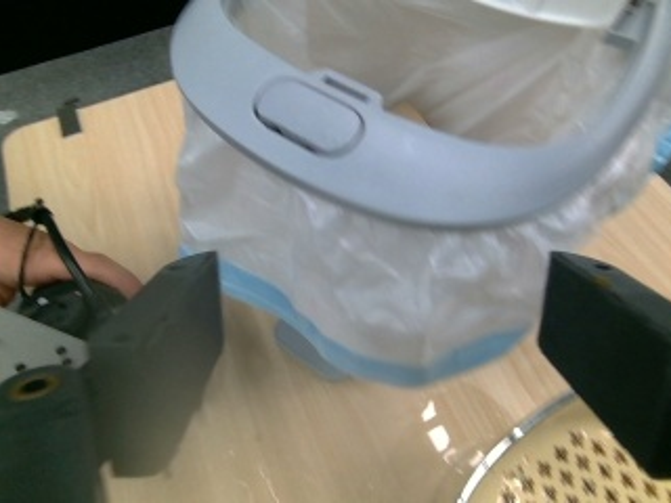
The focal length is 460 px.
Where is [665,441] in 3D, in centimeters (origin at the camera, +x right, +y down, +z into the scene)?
(5.1, 2.9, 6.9)

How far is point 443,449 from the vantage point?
33.4 cm

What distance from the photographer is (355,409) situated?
0.349 meters

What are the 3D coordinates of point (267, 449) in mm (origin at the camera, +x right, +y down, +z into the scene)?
(-50, 146, 336)

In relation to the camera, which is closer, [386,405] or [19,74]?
[386,405]

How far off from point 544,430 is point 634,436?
187 millimetres

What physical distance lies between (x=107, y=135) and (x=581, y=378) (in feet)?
1.718

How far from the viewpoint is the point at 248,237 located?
202mm

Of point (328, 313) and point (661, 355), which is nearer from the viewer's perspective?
point (661, 355)

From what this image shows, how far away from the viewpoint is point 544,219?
14.9 centimetres

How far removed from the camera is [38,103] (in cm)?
147.4

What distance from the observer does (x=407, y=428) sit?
0.342 m

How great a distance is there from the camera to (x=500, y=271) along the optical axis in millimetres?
154

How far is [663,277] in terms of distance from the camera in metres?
0.399

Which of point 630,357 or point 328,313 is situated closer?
point 630,357

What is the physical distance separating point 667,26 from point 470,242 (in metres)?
0.129

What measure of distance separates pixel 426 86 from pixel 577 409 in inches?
9.31
